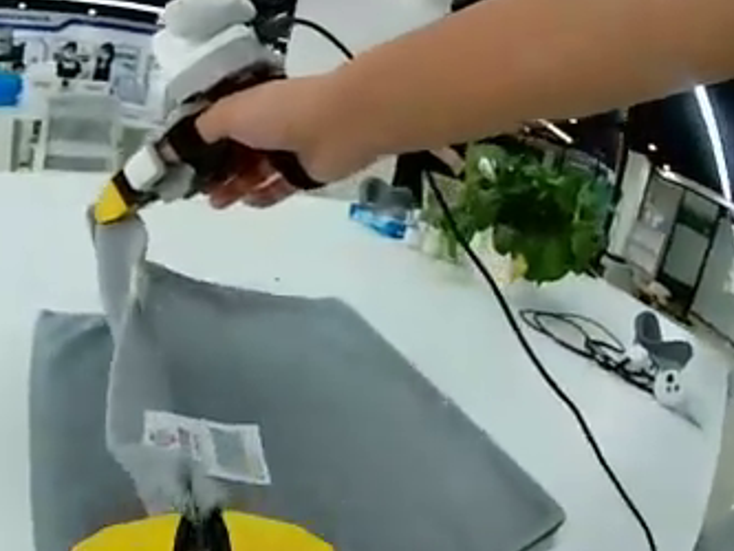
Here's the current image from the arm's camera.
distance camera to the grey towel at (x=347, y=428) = 35 cm
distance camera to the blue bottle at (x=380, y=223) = 113 cm
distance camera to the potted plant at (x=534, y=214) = 85 cm
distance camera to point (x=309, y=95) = 25 cm
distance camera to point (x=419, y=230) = 107 cm
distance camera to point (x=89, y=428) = 25 cm
